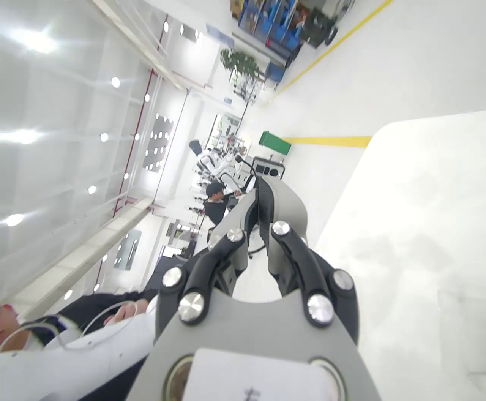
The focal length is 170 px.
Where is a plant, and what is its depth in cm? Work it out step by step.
Location: (233, 60)
Edge pixels: (220, 57), (257, 68)
Size in the image = √((257 − 220)² + (68 − 57)²) = 39 px
Actual size ≈ 111.6 cm
Distance from the camera = focal length × actual size / size in the image = 170 × 111.6 / 39 = 486.5 cm
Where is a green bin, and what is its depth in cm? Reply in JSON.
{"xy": [269, 139], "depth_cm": 263.9}
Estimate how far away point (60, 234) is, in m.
4.743
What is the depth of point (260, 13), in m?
3.879
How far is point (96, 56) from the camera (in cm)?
417.9
